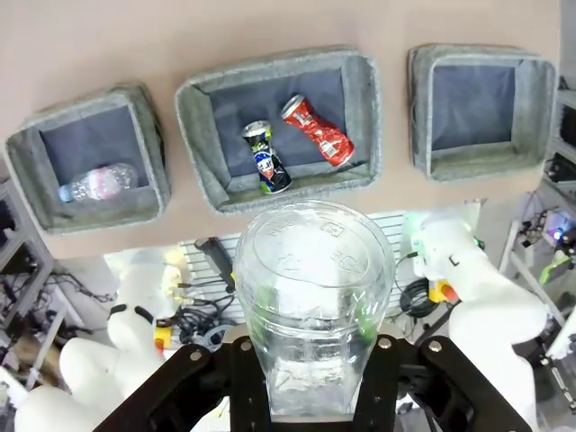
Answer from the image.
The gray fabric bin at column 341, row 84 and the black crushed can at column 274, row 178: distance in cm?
18.8 centimetres
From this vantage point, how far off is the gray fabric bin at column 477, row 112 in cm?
52.1 centimetres
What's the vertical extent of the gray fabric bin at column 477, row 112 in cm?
8.5 centimetres
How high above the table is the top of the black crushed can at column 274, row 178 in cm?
5.9 centimetres
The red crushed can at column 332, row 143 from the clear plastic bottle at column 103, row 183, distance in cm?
39.3 centimetres
